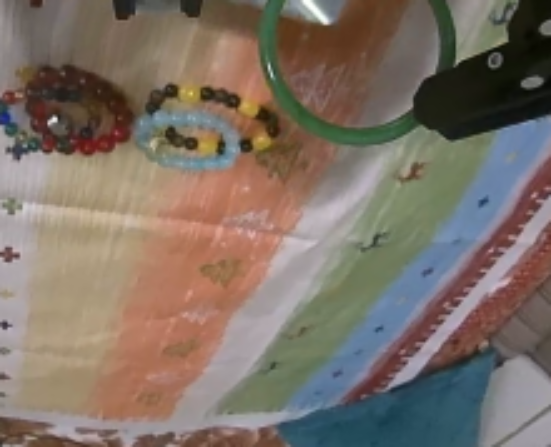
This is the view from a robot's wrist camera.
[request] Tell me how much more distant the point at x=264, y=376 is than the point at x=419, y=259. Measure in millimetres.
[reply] 96 millimetres
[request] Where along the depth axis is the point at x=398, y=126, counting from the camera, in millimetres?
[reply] 166 millimetres
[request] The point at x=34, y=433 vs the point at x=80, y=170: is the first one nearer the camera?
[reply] No
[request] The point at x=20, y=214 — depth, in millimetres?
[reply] 333 millimetres
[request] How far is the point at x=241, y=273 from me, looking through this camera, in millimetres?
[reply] 455 millimetres
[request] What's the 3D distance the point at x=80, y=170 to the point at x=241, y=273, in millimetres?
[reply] 188 millimetres
